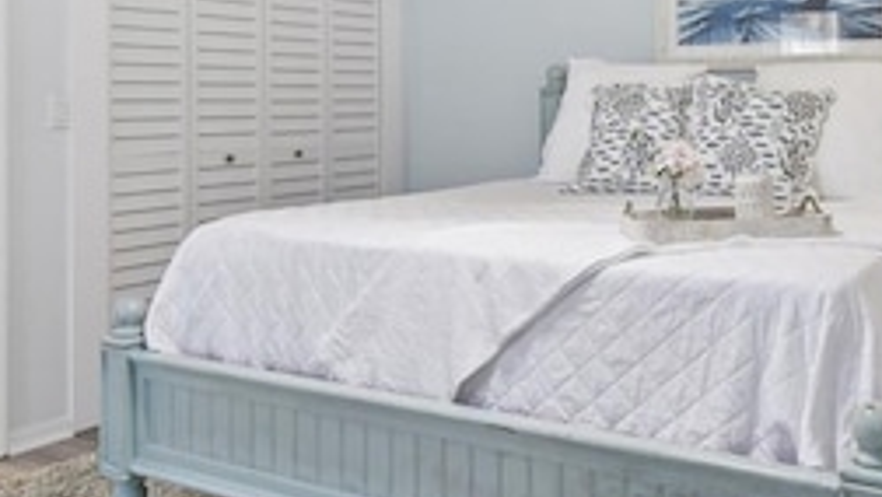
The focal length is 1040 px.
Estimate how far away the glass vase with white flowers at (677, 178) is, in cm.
260.4
